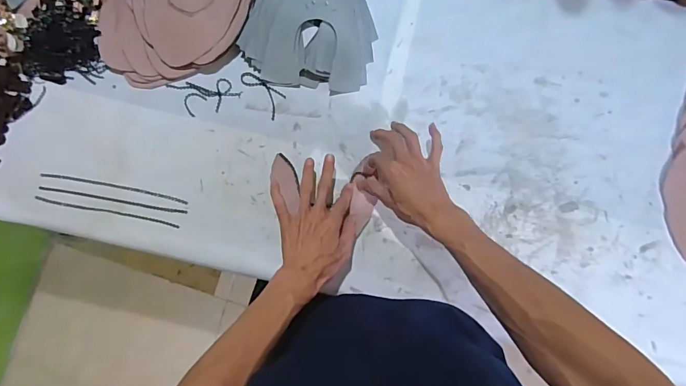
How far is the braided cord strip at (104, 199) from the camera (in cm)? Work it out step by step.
Edges: (38, 186), (187, 212)
Actual size ≈ 23.7 cm
Size in pixels = √((187 − 38)² + (212 − 186)²) = 151 px
Focal length ≈ 400 px
Depth = focal length × actual size / size in pixels = 400 × 23.7 / 151 = 62.8 cm
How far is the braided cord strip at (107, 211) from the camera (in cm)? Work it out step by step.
Edges: (35, 197), (178, 226)
Actual size ≈ 22.7 cm
Size in pixels = √((178 − 35)² + (226 − 197)²) = 146 px
Depth = focal length × actual size / size in pixels = 400 × 22.7 / 146 = 62.2 cm
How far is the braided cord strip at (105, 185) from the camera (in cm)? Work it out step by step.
Edges: (42, 173), (186, 201)
Actual size ≈ 23.1 cm
Size in pixels = √((186 − 42)² + (201 − 173)²) = 147 px
Depth = focal length × actual size / size in pixels = 400 × 23.1 / 147 = 62.9 cm
